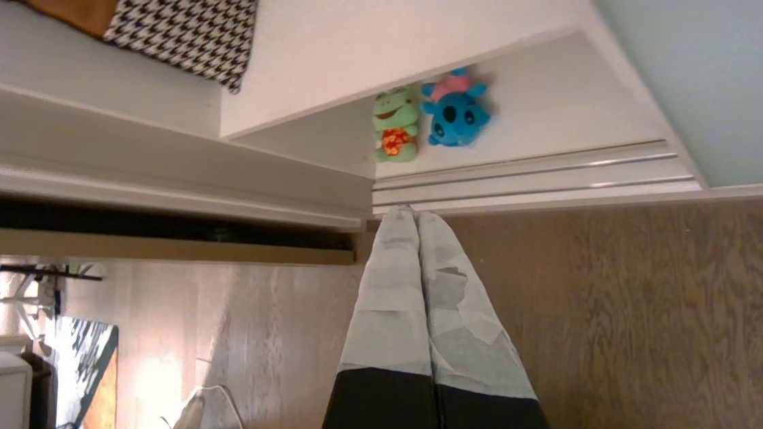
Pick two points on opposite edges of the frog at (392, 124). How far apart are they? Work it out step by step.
Actual span ≈ 10.6 cm
Opposite edges: (373, 124), (417, 124)
Span in pixels = 417 − 373 = 44 px
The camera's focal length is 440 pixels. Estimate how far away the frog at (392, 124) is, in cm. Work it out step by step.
Distance from the camera = focal length × actual span ÷ span in pixels = 440 × 10.6 ÷ 44 = 106.0 cm
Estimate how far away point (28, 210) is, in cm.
75.2
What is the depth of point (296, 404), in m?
1.45
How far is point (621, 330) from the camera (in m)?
0.84
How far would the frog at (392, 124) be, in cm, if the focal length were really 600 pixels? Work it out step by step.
Distance from the camera = focal length × actual span ÷ span in pixels = 600 × 10.6 ÷ 44 = 144.5 cm
